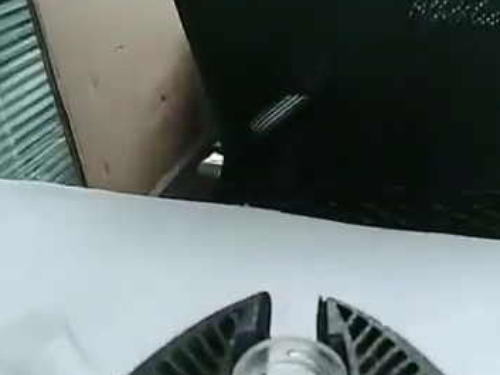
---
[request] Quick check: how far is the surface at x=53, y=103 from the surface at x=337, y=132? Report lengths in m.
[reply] 0.743
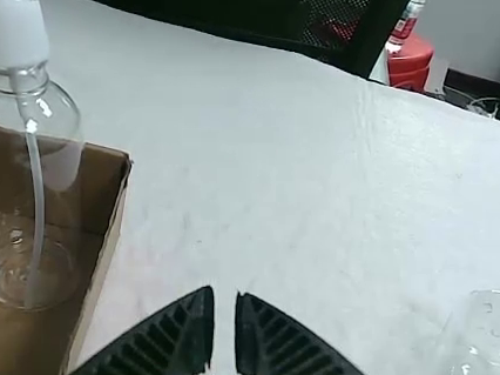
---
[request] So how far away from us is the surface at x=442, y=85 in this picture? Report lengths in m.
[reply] 2.070
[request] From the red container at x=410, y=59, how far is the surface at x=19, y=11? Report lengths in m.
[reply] 1.285
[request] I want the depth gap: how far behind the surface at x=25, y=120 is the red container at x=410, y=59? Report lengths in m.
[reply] 1.156
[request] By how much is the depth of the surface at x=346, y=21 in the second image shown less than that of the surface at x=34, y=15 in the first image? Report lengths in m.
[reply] 0.485
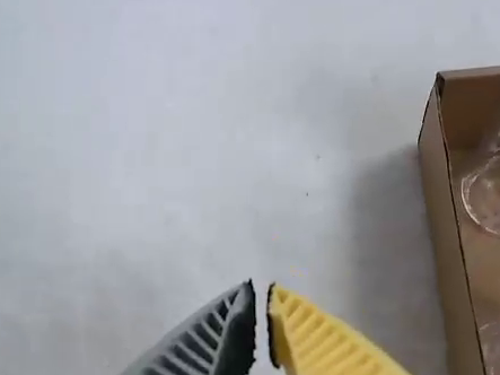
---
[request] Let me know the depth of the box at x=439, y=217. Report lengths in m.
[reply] 0.184
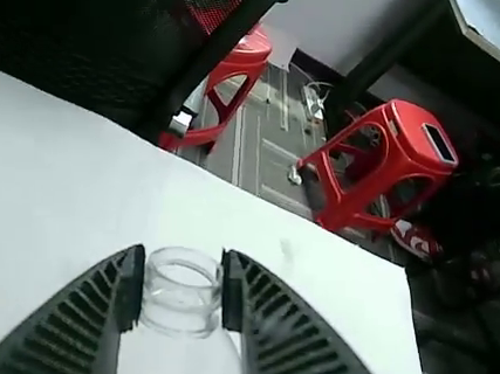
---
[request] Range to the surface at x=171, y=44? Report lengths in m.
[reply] 0.624
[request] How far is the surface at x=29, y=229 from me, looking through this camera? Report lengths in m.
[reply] 0.444
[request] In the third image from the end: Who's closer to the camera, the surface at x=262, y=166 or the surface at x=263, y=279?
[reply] surface at x=263, y=279
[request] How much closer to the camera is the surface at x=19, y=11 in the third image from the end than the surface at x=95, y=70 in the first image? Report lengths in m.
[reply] 1.006
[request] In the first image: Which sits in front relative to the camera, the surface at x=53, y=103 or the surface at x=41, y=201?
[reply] surface at x=41, y=201
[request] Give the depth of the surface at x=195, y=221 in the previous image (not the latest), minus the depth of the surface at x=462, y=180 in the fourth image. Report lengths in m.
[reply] -1.432
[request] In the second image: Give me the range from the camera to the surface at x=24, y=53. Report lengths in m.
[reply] 0.152
